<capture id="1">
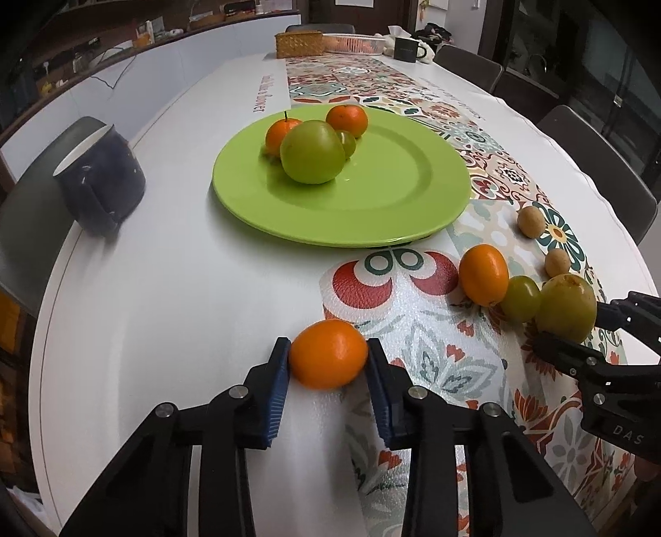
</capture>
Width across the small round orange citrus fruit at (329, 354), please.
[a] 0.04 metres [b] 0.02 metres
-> a
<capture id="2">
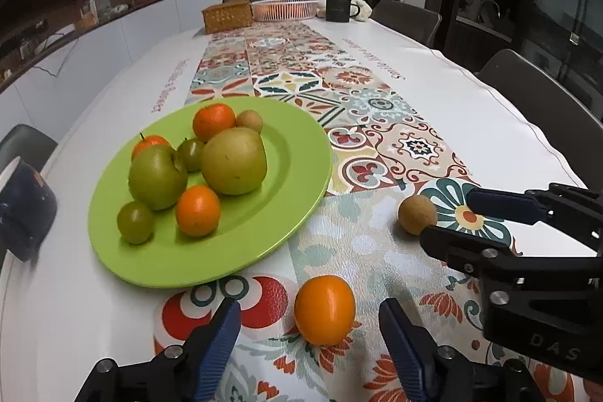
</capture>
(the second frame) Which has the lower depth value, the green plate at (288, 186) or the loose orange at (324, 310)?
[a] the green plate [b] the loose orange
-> b
